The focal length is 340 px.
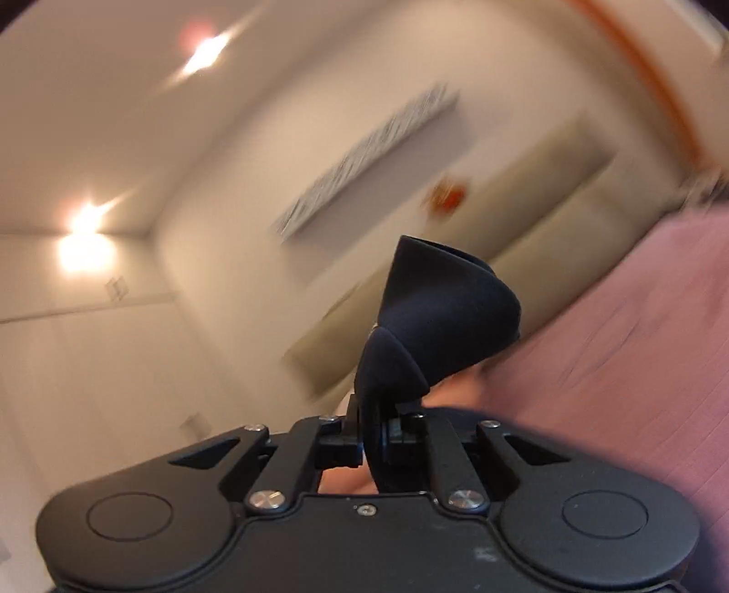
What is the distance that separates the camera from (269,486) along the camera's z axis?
0.062 meters

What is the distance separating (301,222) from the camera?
1.667 meters

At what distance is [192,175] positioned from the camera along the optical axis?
6.203ft

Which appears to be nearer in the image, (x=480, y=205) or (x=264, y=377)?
(x=480, y=205)

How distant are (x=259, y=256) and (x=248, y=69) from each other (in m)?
1.101

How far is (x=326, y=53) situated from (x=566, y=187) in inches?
58.70

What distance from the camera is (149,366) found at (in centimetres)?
152.7

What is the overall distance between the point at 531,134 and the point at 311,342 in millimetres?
1499

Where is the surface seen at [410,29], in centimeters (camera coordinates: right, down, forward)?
(24.0, -162.5, 138.1)

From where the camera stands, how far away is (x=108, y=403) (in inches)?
46.66

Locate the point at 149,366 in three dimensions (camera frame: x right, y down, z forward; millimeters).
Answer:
(-1151, 241, 1528)

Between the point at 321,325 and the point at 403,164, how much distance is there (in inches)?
34.94

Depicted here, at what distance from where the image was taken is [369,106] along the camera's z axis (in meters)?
1.531

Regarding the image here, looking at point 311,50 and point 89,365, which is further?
point 311,50

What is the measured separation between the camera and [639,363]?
0.556m

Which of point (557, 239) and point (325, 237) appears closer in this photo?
point (557, 239)

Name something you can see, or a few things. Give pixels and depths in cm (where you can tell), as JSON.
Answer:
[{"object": "wall", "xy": [255, 151], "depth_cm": 173.4}, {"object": "navy garment", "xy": [447, 315]}]

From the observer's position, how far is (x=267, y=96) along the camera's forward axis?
1.660m
